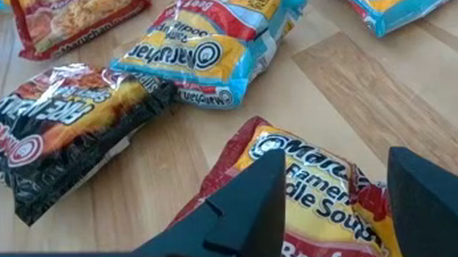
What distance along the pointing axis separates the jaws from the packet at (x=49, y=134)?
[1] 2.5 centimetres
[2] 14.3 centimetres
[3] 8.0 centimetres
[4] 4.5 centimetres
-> [2]
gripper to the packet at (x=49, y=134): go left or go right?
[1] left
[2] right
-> [1]
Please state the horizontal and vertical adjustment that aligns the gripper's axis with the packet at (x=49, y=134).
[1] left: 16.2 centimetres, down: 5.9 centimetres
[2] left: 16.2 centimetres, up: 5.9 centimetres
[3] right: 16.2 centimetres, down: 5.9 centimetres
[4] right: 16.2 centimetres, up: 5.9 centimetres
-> [1]
